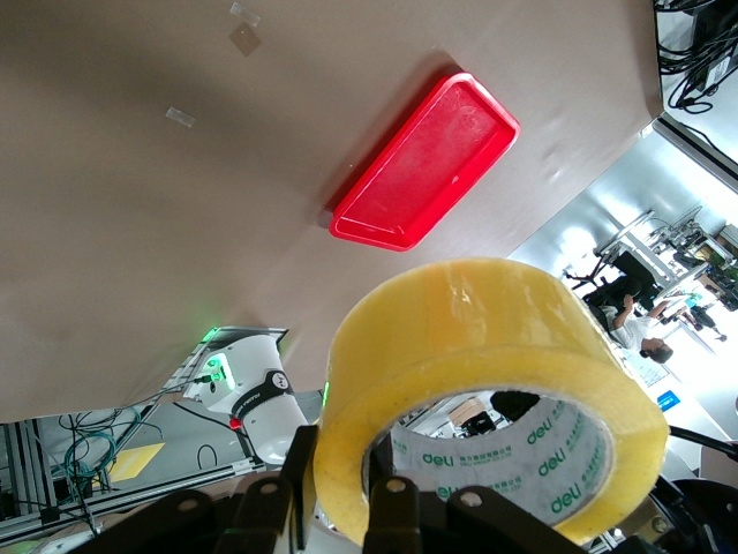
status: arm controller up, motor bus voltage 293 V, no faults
The spot at (x=77, y=211) or the spot at (x=427, y=128): which one is nearer the camera?
Answer:
the spot at (x=77, y=211)
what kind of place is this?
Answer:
a robotics lab or workshop
Please give distance of the roll @ (x=495, y=381) from the spot at (x=241, y=397). Roughly is fine.
Answer:
approx. 84 centimetres
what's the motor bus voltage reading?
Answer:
The motor bus voltage is 293 V.
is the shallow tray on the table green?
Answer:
No, the tray is red.
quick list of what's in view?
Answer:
tape roll, tray, table, white robot arm, black gripper, cables, seated person
Depth reading at the roll @ (x=495, y=381)? Roughly is fine.
Answer:
approx. 12 centimetres
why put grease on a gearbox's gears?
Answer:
Grease cuts friction and wear between the gear teeth.
